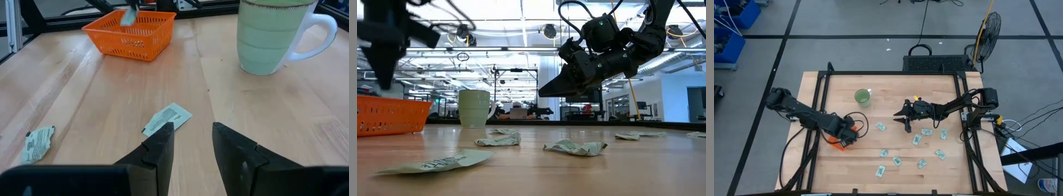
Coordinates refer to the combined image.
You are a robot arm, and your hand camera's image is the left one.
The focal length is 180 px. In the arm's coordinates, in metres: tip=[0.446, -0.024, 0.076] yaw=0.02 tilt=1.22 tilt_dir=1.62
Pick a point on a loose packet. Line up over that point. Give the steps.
Loose packet: pixel (167, 118)
Going straight down, the gripper lands at: (194, 185)
Gap right in the image ≈ -0.027 m
Gap up in the image ≈ 0.082 m
Image right, in the arm's axes = (cos(yaw), sin(yaw)) = (cos(0.02), sin(0.02)) = (1.000, 0.020)
Image up, in the arm's axes = (-sin(yaw), cos(yaw)) = (-0.020, 1.000)
Move = gap right × image right + gap up × image up = -0.027 × (1.000, 0.020) + 0.082 × (-0.020, 1.000) = (-0.029, 0.081) m
Target = tip + move = (0.446, -0.024) + (-0.029, 0.081) = (0.417, 0.057) m
Distance to move = √((-0.029)² + 0.081²) = 0.086 m
Lined up to begin with (within 0.02 m)? 0.086 ≥ 0.02, so no
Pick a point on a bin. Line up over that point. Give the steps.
Bin: pixel (131, 35)
Going straight down, the gripper lands at: (194, 185)
Gap right in the image ≈ -0.088 m
Gap up in the image ≈ 0.223 m
Image right, in the arm's axes = (cos(yaw), sin(yaw)) = (cos(0.02), sin(0.02)) = (1.000, 0.020)
Image up, in the arm's axes = (-sin(yaw), cos(yaw)) = (-0.020, 1.000)
Move = gap right × image right + gap up × image up = -0.088 × (1.000, 0.020) + 0.223 × (-0.020, 1.000) = (-0.092, 0.221) m
Target = tip + move = (0.446, -0.024) + (-0.092, 0.221) = (0.354, 0.197) m
Distance to move = √((-0.092)² + 0.221²) = 0.239 m
Lined up to begin with (within 0.02 m)? 0.239 ≥ 0.02, so no
